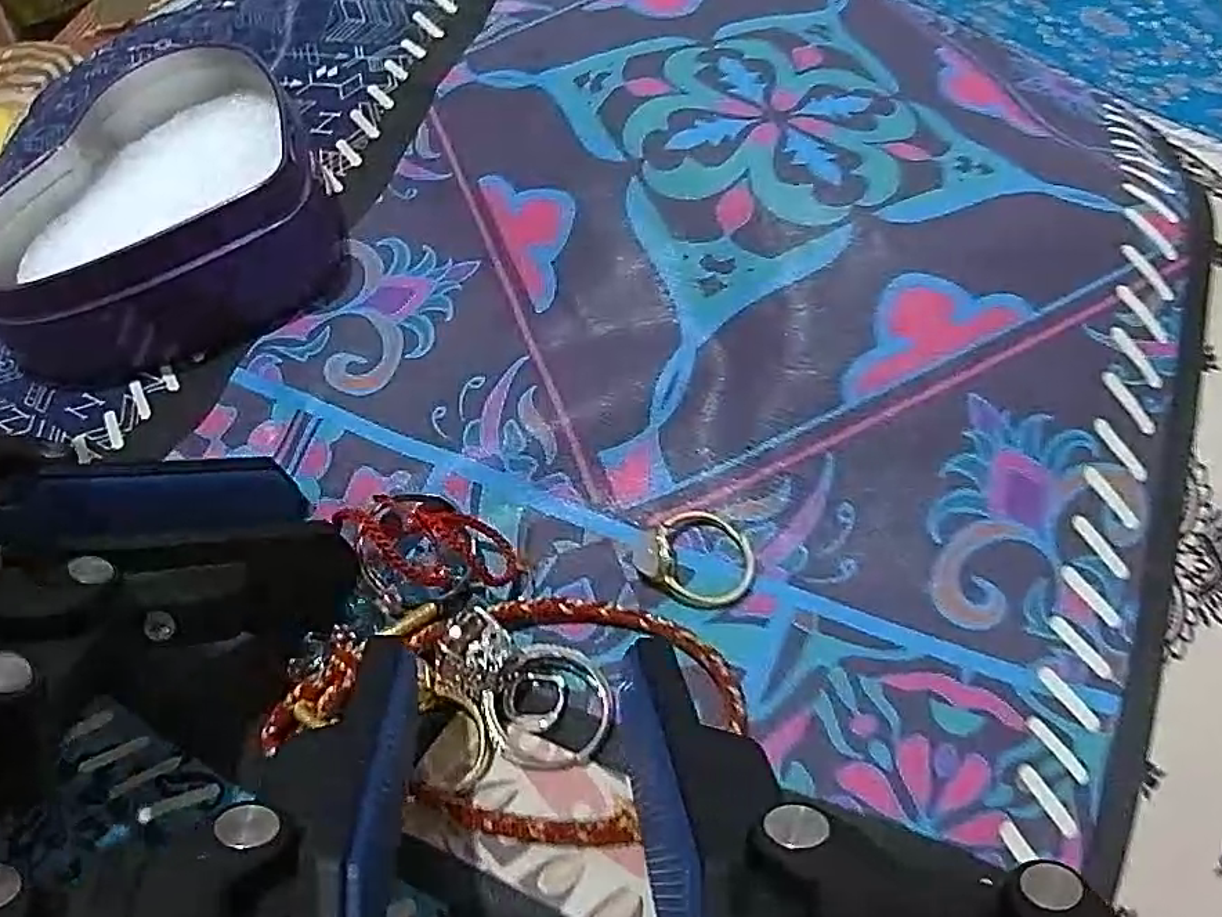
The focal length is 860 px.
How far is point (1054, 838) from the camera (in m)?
0.10
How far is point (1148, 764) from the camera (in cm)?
10.3
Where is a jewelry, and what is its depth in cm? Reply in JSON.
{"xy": [660, 567], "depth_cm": 14.4}
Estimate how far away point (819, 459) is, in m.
0.15
